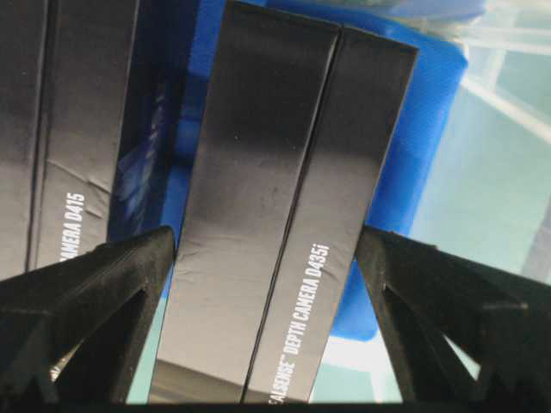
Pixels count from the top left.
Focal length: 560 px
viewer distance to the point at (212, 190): 15.5 cm
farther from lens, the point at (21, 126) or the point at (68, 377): the point at (21, 126)
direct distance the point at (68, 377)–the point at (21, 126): 8.1 cm
